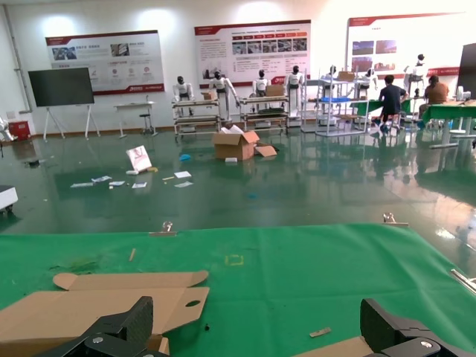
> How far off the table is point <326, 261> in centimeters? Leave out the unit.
0.0
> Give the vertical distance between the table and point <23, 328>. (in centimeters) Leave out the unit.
3.7
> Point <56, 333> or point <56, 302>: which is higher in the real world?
point <56, 333>
